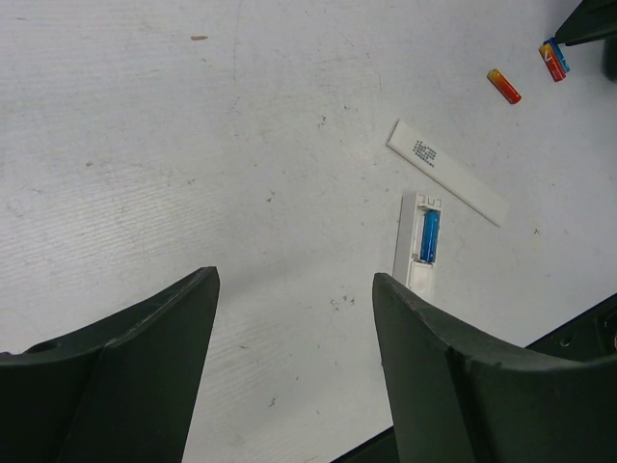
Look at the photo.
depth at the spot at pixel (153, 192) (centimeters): 26
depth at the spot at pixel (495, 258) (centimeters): 38
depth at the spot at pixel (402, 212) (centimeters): 34
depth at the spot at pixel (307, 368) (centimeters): 30
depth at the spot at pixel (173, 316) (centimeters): 10
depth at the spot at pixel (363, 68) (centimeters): 33
